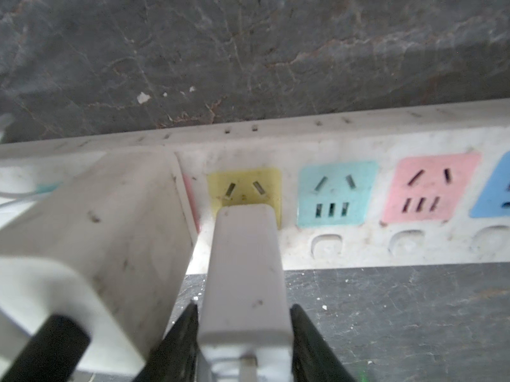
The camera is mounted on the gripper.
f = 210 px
fingertip aim correction toward the power strip: 3.3 inches right, 2.6 inches up.
the power strip forward distance from tips along the gripper's pointing direction: 1.0 inches.
